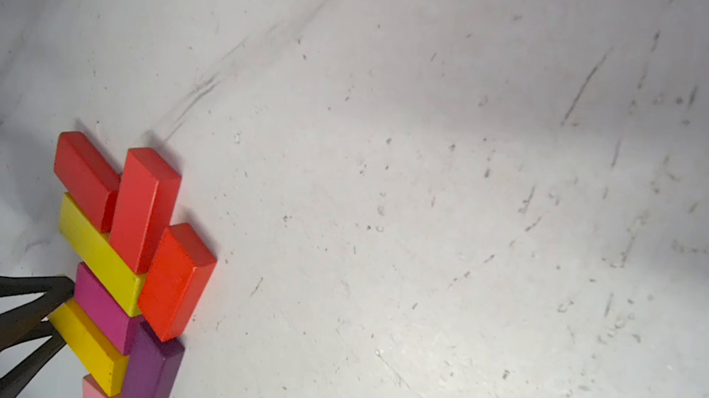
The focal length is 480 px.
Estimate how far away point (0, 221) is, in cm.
41.8
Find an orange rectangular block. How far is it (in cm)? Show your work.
Position in the image: (185, 261)
Endpoints: (150, 270), (201, 295)
Apparent size = √((201 - 150)² + (295 - 270)²) = 57 px
Real size ≈ 3.1 cm
Distance from the camera = focal length · real size / apparent size = 480 · 3.1 / 57 = 26.1 cm
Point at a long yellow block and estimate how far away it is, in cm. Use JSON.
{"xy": [91, 246], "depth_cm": 29.7}
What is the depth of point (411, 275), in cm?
18.2
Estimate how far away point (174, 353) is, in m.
0.28
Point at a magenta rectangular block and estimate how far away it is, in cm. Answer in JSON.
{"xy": [119, 326], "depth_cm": 29.2}
